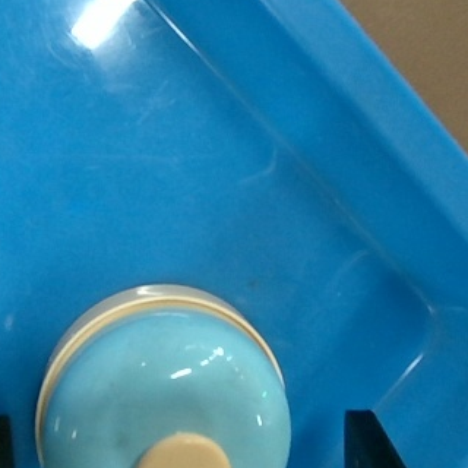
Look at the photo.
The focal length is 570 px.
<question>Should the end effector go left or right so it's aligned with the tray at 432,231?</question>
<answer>Right.</answer>
